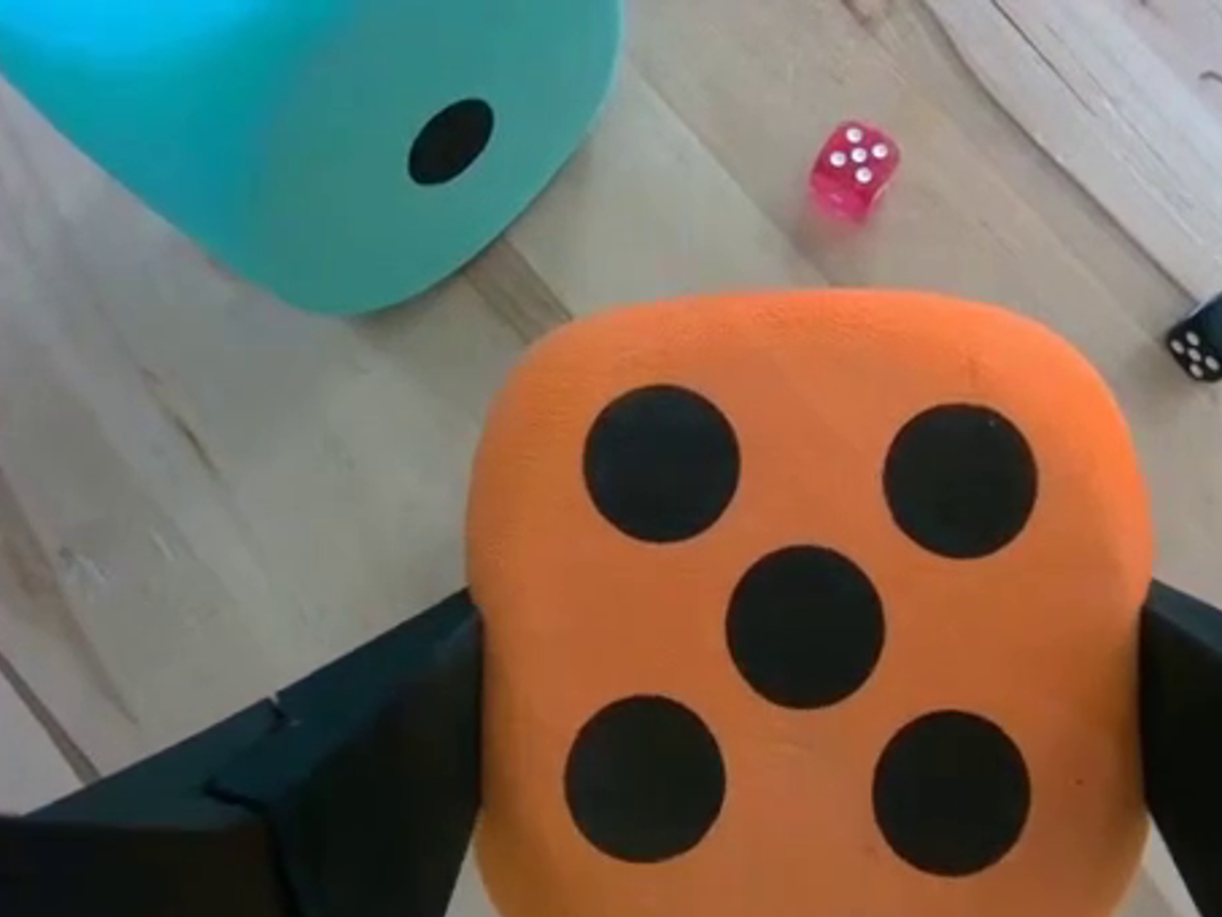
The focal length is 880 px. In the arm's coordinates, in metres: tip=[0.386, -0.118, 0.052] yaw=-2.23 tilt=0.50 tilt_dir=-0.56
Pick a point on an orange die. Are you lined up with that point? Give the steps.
Orange die: pixel (805, 635)
Where the gripper would land: (822, 631)
Gap right in the picture ≈ -0.002 m
Gap up in the picture ≈ 0.000 m
Picture right, in the arm's axes = (cos(yaw), sin(yaw)) = (cos(-2.23), sin(-2.23)) = (-0.612, -0.790)
Picture up, in the arm's axes = (-sin(yaw), cos(yaw)) = (0.790, -0.612)
Move = gap right * picture right + gap up * picture up = -0.002 * (-0.612, -0.790) + 0.000 * (0.790, -0.612) = (0.001, 0.002) m
Goal = tip + move = (0.386, -0.118) + (0.001, 0.002) = (0.387, -0.116) m
Distance to move = sqrt(0.001^2 + 0.002^2) = 0.002 m
Lined up (within 0.02 m)? 0.002 < 0.02, so yes
